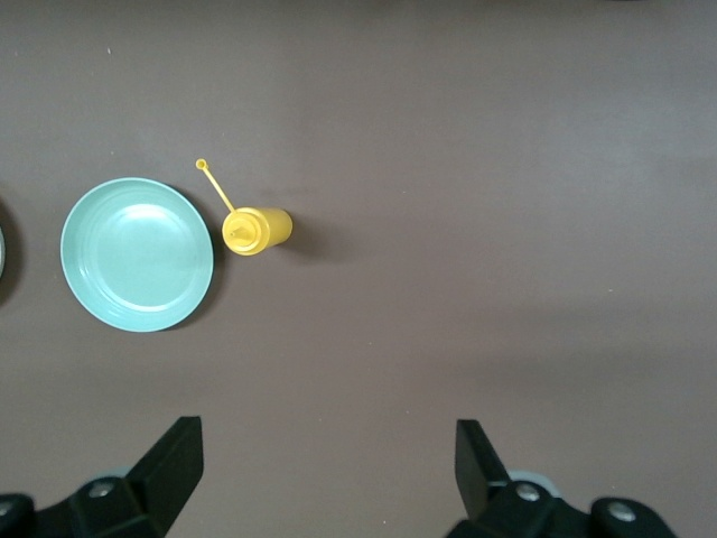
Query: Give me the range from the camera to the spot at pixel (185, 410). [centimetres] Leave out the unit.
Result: 60.3
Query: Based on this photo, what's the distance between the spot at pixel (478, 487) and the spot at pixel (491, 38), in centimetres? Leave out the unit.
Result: 55.6
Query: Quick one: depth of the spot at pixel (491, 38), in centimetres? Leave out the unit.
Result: 53.3
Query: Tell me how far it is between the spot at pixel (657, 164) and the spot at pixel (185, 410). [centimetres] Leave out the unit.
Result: 70.7
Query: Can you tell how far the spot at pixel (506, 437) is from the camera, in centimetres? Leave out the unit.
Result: 59.5
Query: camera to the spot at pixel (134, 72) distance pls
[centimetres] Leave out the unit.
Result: 54.8
